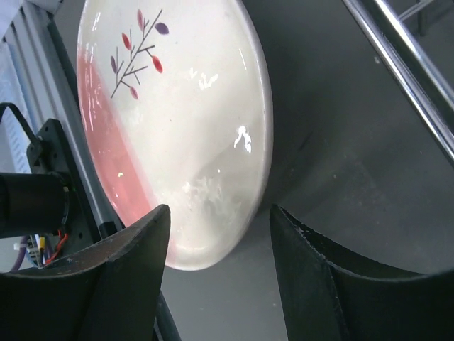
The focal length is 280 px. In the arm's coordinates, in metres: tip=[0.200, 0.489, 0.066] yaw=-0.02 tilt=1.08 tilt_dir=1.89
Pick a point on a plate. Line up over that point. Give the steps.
Plate: pixel (174, 82)
Spot straight below the gripper: (223, 210)
Offset right in the picture ≈ -0.026 m
Offset up in the picture ≈ 0.073 m
Picture right, in the arm's axes = (cos(yaw), sin(yaw)) = (cos(-0.02), sin(-0.02)) = (1.000, -0.020)
Picture up, in the arm's axes = (-sin(yaw), cos(yaw)) = (0.020, 1.000)
Move = offset right · picture right + offset up · picture up = -0.026 · (1.000, -0.020) + 0.073 · (0.020, 1.000) = (-0.025, 0.074) m
Goal = tip + move = (0.200, 0.489) + (-0.025, 0.074) = (0.175, 0.563) m
Distance to move = √((-0.025)² + 0.074²) = 0.078 m
Lined up before moving (within 0.02 m)? 0.078 ≥ 0.02, so no
